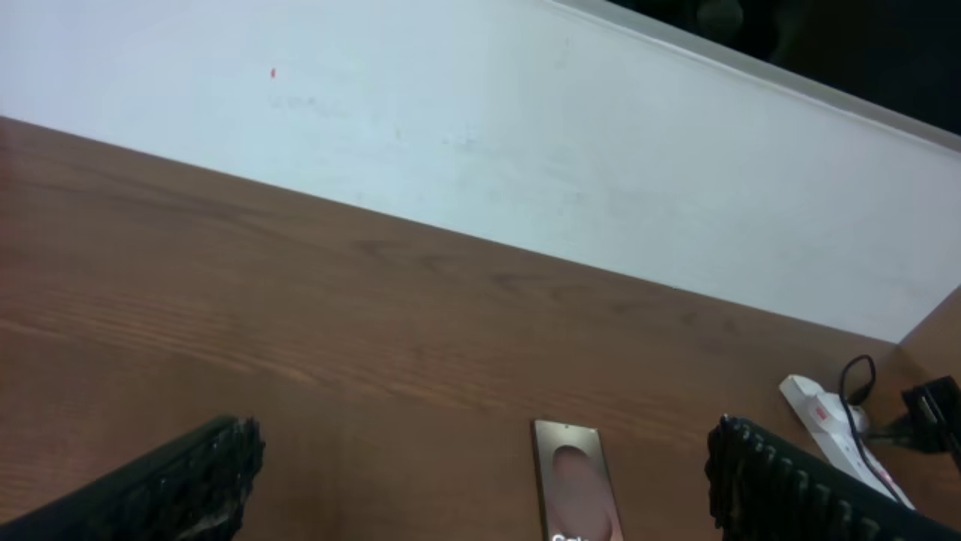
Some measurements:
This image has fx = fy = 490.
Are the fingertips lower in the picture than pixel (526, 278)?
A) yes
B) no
A

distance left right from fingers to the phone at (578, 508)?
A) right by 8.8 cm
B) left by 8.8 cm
A

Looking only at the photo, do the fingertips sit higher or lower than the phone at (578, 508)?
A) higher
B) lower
A

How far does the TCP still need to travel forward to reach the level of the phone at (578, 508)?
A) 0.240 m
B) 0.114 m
A

